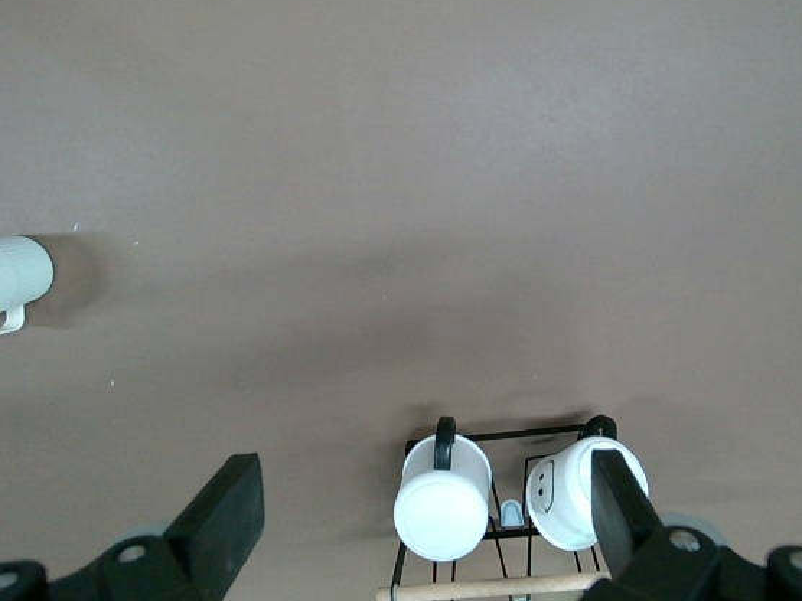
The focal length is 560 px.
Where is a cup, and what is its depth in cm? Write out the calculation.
Position in the image: (440, 506)
Endpoints: (430, 560), (459, 436)
Apparent span = sqrt((459 - 430)**2 + (560 - 436)**2) = 127 px
Actual span ~ 11.4 cm
Depth = focal length * actual span / apparent span = 560 * 11.4 / 127 = 50.3 cm
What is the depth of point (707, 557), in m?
0.099
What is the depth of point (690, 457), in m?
0.648
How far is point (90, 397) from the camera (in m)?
0.656
